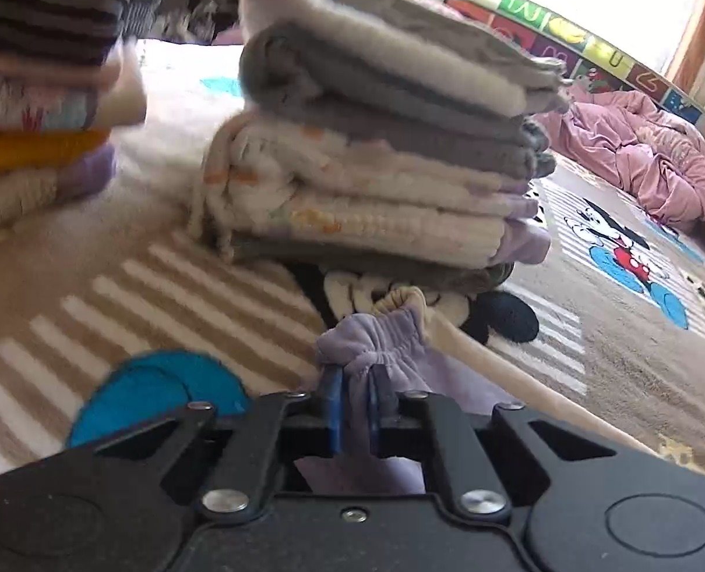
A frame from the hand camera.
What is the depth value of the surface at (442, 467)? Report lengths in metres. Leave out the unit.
0.071
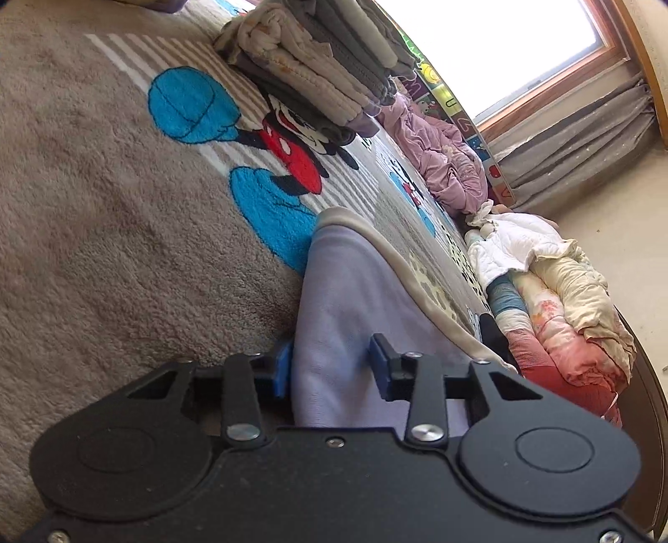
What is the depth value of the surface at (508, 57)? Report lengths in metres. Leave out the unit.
1.312
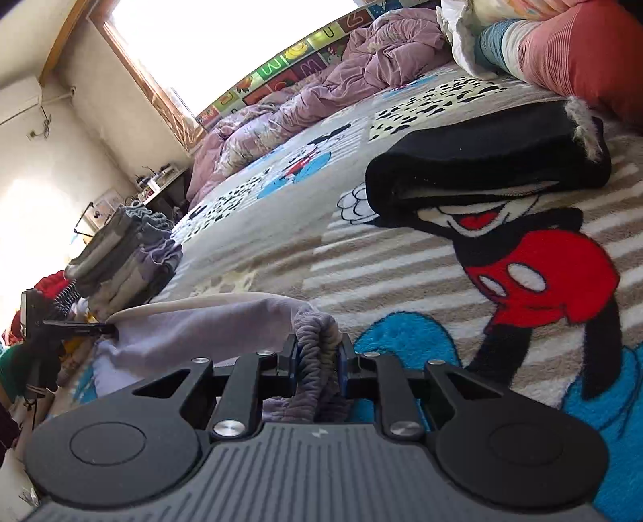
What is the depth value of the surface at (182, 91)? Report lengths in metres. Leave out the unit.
1.593
